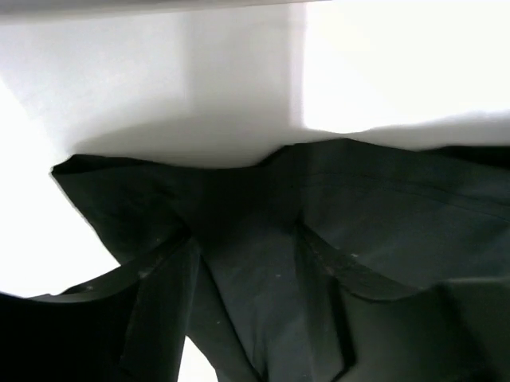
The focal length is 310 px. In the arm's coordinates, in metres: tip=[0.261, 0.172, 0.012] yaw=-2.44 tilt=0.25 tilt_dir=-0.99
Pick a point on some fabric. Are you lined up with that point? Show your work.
Fabric: at (321, 263)
Where the gripper would land: (245, 229)
Offset right in the image ≈ 0.024 m
Offset up in the image ≈ 0.030 m, ignoring height (the point only appears below the landing spot because of the viewpoint)
Image right, in the arm's axes = (cos(yaw), sin(yaw)) = (cos(-2.44), sin(-2.44)) = (-0.764, -0.645)
Image up, in the arm's axes = (-sin(yaw), cos(yaw)) = (0.645, -0.764)
Move = offset right · image right + offset up · image up = 0.024 · (-0.764, -0.645) + 0.030 · (0.645, -0.764) = (0.001, -0.038) m
Target = tip + move = (0.261, 0.172) + (0.001, -0.038) = (0.262, 0.134) m
Distance to move = √(0.001² + (-0.038)²) = 0.038 m
Lined up (within 0.02 m)? 0.038 ≥ 0.02, so no
